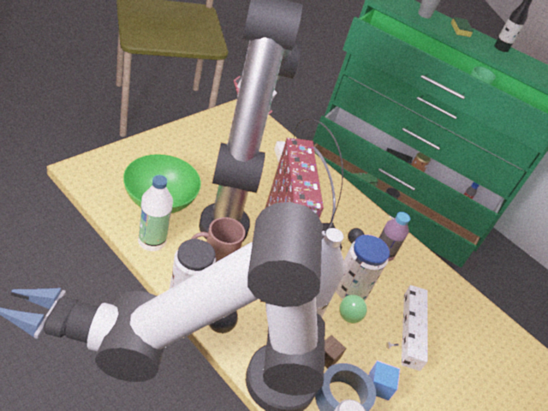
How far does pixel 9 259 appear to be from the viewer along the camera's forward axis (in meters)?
2.098

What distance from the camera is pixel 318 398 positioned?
3.735 ft

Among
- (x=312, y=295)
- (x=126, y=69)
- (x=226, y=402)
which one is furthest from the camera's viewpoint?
(x=126, y=69)

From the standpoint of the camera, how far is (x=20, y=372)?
5.988 feet

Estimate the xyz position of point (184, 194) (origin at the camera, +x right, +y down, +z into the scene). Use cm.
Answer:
(-21.5, -2.6, 143.9)

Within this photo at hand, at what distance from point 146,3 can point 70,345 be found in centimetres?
151.5

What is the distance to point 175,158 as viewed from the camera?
144.8cm

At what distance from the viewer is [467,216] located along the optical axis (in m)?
2.455

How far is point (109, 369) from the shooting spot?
1023mm

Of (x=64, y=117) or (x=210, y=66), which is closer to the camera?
(x=64, y=117)

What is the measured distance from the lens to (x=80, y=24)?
3.234 metres

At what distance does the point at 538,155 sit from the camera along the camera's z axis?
2326 mm

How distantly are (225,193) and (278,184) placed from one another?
0.127 metres

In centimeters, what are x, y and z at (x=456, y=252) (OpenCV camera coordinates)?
(77.1, 19.7, 252.3)

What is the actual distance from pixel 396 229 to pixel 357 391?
0.394 metres

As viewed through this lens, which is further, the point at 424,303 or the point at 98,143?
the point at 98,143

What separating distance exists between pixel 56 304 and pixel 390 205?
1.775 metres
